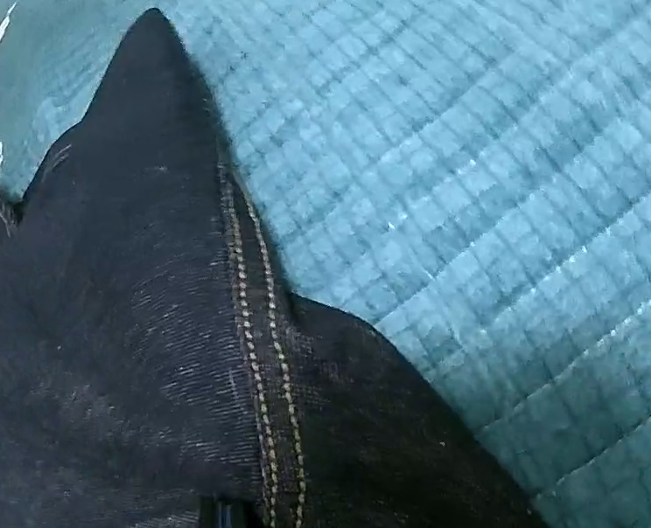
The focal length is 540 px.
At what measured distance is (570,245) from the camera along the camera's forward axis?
138 millimetres

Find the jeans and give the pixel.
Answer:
(86, 353)

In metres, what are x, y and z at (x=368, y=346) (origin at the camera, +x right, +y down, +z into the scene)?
(0.012, 0.022, 0.147)

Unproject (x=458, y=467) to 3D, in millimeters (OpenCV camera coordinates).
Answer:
(34, 47, 123)

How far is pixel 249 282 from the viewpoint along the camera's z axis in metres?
0.160

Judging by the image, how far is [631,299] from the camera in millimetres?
125

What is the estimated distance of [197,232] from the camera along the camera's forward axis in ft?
0.566

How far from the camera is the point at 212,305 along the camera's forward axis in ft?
0.508

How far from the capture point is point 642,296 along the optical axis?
0.404 feet

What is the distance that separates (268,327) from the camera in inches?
5.88

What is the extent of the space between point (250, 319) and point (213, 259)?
26mm

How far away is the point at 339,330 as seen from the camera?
15.2 cm

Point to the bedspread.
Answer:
(569, 160)
